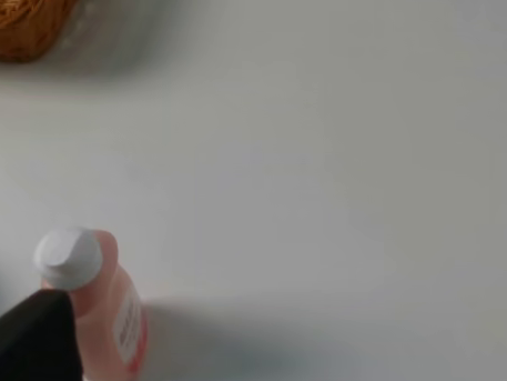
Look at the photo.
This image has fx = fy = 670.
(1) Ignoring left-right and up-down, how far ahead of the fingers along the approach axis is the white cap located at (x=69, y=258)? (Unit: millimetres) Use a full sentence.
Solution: The forward offset of the white cap located at (x=69, y=258) from the gripper's fingertips along the tool axis is 155 mm.
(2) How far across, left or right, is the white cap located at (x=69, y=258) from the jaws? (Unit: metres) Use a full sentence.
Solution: Centering the tool tip on the white cap located at (x=69, y=258) calls for a sideways translation of 0.104 m to the left.
